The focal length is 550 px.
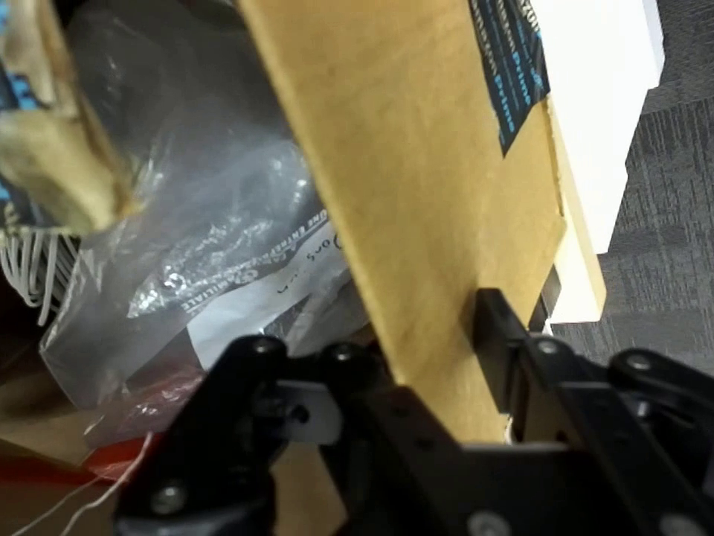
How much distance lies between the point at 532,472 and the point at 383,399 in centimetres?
2.8

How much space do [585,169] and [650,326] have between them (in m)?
1.13

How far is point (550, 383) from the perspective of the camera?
109mm

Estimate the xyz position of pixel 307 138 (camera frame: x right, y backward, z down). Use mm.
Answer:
(-10, -109, -26)

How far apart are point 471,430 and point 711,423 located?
0.05m

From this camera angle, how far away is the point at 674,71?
107.0 centimetres

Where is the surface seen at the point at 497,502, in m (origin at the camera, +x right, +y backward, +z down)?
(0.019, -0.073, 0.031)

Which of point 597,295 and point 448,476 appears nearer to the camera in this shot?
point 448,476

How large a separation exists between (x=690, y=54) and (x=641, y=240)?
0.41m

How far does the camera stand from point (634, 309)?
53.94 inches

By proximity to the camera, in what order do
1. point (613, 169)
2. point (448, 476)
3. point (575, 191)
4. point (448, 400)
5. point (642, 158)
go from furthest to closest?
point (642, 158)
point (613, 169)
point (575, 191)
point (448, 400)
point (448, 476)

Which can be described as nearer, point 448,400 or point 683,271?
point 448,400

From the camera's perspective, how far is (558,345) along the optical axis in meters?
0.13

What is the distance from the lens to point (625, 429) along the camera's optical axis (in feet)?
0.30

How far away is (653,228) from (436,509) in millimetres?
1354

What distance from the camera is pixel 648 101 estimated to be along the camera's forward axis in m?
1.12

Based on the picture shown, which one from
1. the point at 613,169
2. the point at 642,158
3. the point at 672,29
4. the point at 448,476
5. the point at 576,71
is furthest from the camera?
the point at 642,158

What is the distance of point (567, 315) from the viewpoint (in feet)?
1.32

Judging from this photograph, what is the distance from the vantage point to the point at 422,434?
9.1 centimetres

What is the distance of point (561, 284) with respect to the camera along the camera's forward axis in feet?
1.29

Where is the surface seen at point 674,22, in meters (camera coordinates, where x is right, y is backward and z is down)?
(0.596, -1.028, -0.460)

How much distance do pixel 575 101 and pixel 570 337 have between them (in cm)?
120.5

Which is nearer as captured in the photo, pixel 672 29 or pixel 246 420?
pixel 246 420
